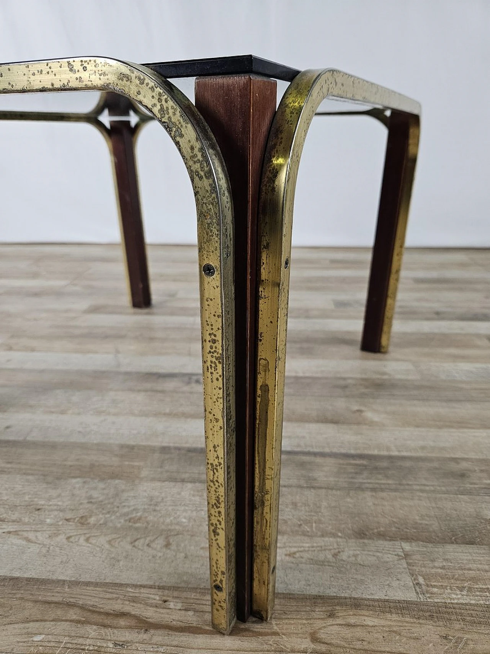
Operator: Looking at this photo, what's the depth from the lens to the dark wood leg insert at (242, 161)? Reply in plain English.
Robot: From the lens, the dark wood leg insert at (242, 161) is about 544 mm away.
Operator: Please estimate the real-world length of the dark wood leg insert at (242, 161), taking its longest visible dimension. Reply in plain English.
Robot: The estimated length of the dark wood leg insert at (242, 161) is 377 mm.
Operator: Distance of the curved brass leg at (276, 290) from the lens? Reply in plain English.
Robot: The camera is separated from the curved brass leg at (276, 290) by 563 mm.
